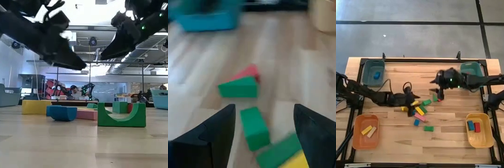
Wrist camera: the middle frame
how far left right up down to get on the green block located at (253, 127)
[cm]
left 0.9 cm, then down 6.4 cm
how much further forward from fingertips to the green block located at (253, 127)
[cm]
7.2 cm
